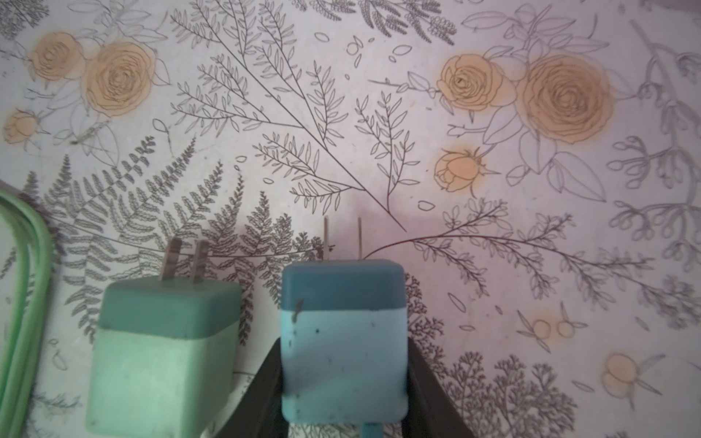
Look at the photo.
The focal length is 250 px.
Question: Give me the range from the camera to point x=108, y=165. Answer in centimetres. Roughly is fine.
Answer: I'd say 12 cm.

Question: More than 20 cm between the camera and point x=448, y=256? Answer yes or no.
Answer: No.

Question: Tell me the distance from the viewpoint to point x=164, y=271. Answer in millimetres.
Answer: Roughly 101 mm from the viewpoint.

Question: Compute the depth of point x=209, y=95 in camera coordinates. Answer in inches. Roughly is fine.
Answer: I'd estimate 5 in.

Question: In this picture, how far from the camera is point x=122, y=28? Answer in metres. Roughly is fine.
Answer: About 0.13 m from the camera.

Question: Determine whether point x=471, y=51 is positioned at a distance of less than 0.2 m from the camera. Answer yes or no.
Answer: Yes.

